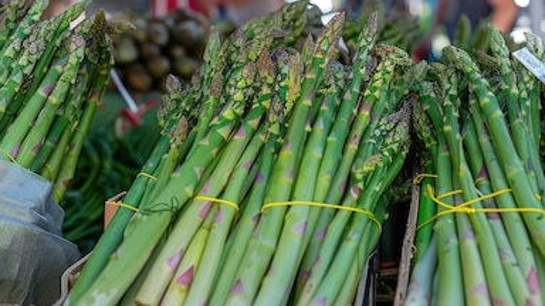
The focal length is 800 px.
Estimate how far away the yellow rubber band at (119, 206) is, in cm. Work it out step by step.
Opposite edges: (105, 204), (137, 209)
Real size ≈ 8.1 cm
Size in the image = √((137 − 105)² + (209 − 204)²) = 32 px
Distance = focal length × real size ÷ size in the image = 800 × 8.1 ÷ 32 = 202.5 cm
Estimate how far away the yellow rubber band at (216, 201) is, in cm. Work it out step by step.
Opposite edges: (195, 196), (239, 207)
Real size ≈ 10.5 cm
Size in the image = √((239 − 195)² + (207 − 196)²) = 45 px
Distance = focal length × real size ÷ size in the image = 800 × 10.5 ÷ 45 = 186.7 cm
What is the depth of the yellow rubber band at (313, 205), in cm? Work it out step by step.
Opposite edges: (262, 205), (380, 222)
Real size ≈ 28.0 cm
Size in the image = √((380 − 262)² + (222 − 205)²) = 119 px
Distance = focal length × real size ÷ size in the image = 800 × 28.0 ÷ 119 = 188.2 cm
